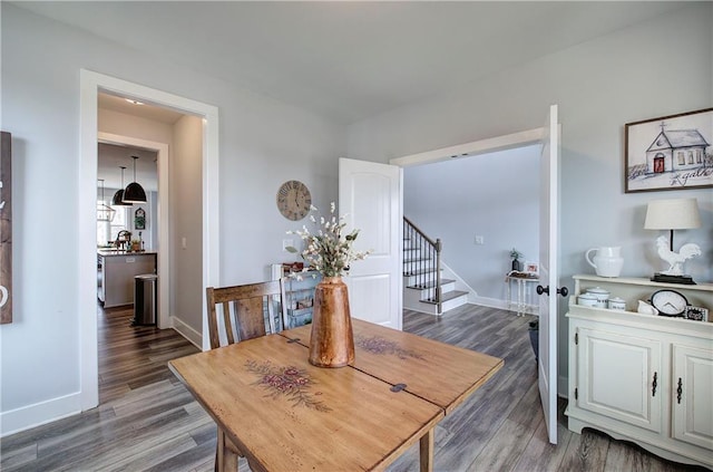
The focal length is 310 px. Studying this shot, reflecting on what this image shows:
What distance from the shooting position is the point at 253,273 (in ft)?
10.4

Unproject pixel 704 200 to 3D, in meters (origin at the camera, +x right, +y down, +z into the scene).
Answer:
(2.12, -0.22, 1.87)

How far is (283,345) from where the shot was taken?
158cm

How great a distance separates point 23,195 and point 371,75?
2.73 m

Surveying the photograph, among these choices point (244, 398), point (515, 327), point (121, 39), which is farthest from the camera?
point (515, 327)

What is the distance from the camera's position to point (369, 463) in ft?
2.46

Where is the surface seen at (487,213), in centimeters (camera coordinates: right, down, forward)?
(227, -39, 530)

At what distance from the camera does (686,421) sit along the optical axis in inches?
64.6

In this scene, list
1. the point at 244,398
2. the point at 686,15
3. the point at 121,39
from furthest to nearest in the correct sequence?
the point at 121,39 → the point at 686,15 → the point at 244,398

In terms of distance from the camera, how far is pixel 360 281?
10.8 feet

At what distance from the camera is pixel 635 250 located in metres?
2.09

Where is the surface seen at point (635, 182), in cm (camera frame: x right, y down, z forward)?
(189, -36, 208)

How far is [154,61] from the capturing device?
252cm

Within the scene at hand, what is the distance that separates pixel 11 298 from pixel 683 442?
4003 mm

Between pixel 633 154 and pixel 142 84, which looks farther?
pixel 142 84

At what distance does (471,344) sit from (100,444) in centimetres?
334

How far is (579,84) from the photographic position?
232 cm

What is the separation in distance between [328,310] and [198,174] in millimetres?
2816

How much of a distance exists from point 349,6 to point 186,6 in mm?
1039

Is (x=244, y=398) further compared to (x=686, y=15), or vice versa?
(x=686, y=15)

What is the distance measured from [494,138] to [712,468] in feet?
8.03

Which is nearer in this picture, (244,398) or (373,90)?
(244,398)

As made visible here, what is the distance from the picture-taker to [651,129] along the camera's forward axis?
203cm
